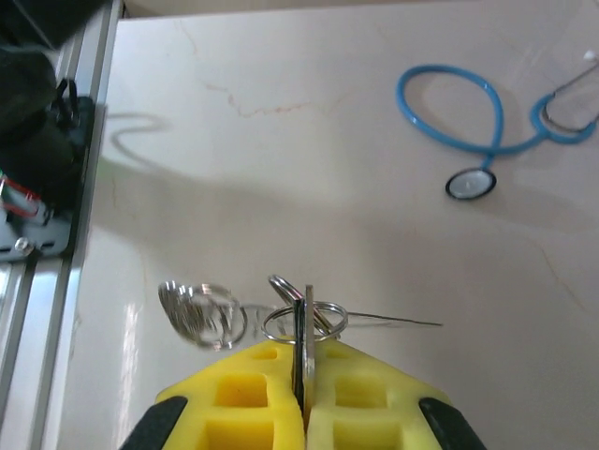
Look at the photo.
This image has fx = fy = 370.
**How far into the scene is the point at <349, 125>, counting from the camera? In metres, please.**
0.406 m

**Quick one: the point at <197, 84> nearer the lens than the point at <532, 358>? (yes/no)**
no

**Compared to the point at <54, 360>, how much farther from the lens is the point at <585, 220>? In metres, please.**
0.077 m

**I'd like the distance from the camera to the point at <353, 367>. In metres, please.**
0.074 m

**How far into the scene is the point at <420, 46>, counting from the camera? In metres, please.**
0.482 m

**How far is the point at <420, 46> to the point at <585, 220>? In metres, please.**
0.290 m

